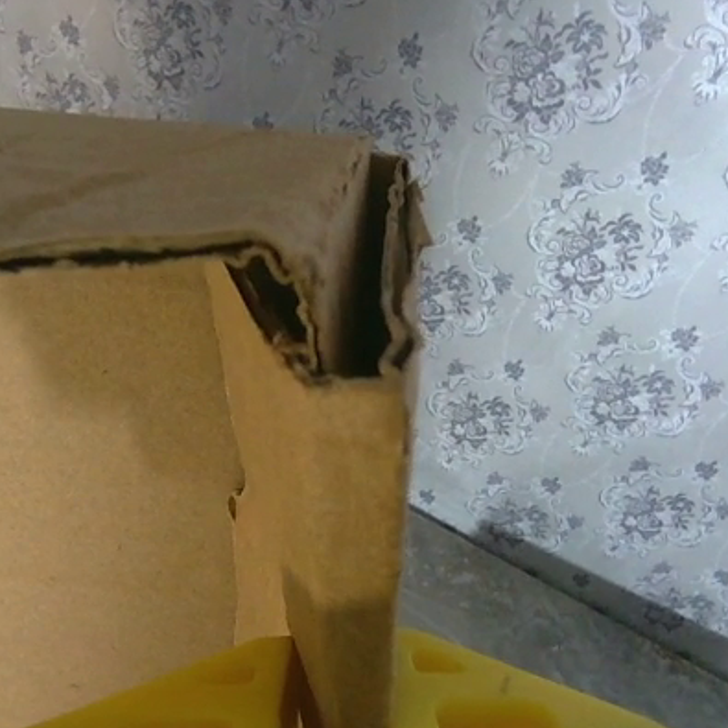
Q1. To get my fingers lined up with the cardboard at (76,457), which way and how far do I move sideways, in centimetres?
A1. 4.8 cm to the left.

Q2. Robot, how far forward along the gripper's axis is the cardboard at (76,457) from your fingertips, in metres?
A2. Approx. 0.047 m.

